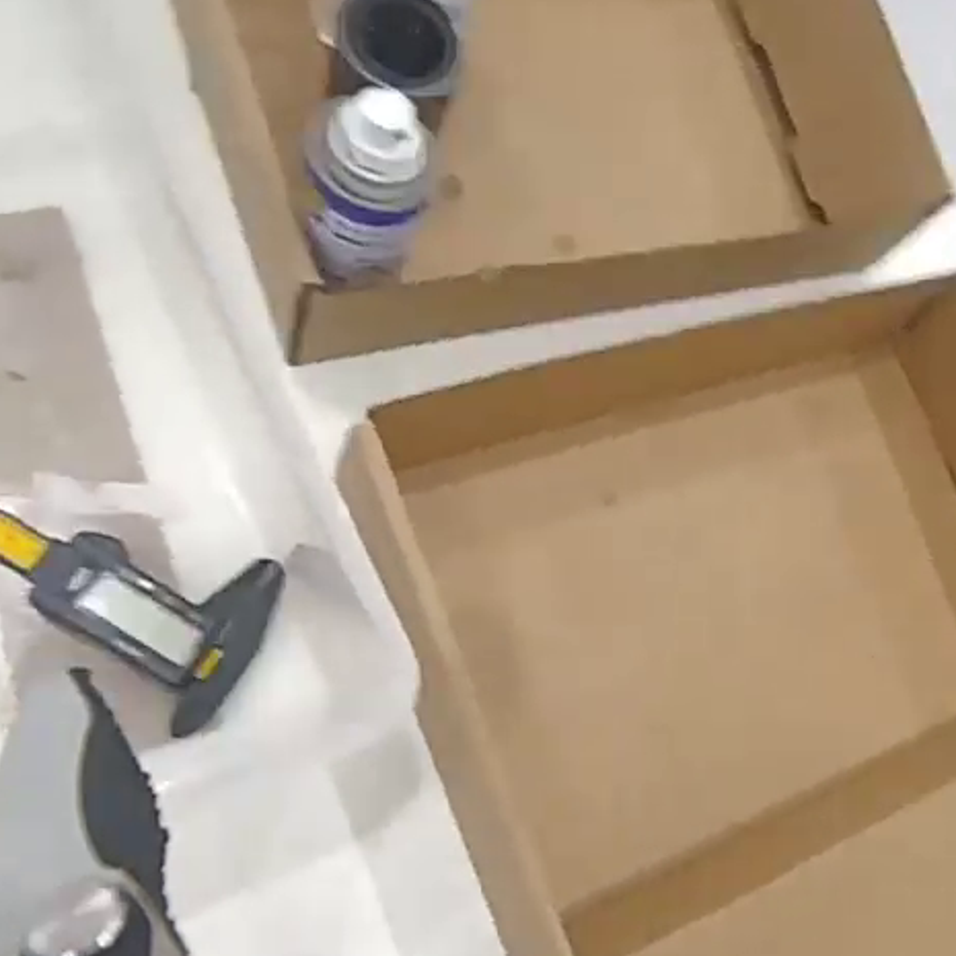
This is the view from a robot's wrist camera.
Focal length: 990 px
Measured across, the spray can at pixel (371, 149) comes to 3.8 centimeters.
